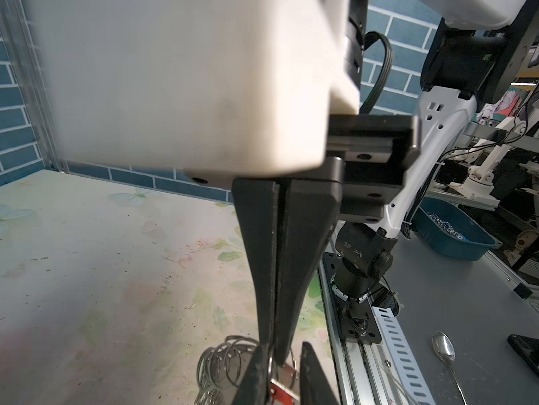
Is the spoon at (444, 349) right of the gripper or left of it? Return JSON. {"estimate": "right"}
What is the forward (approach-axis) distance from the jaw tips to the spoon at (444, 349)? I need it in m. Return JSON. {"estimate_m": 0.177}
